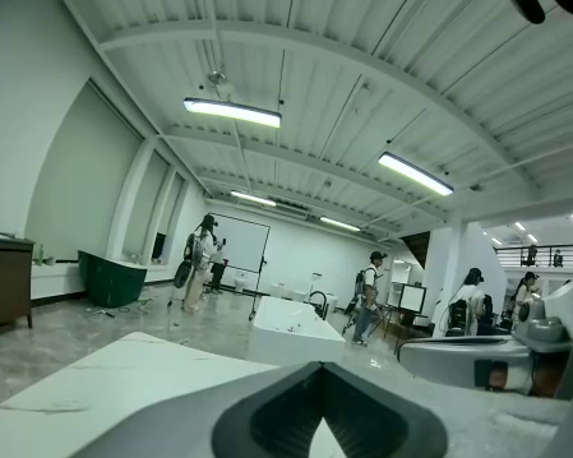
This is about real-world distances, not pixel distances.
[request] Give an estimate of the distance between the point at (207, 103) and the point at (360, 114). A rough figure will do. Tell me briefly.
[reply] approx 169 centimeters
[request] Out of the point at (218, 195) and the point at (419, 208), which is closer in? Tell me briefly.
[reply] Going with the point at (419, 208).
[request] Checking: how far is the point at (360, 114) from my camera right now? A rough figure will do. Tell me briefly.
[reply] It's about 200 centimeters away.
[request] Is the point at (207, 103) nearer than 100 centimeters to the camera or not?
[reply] no
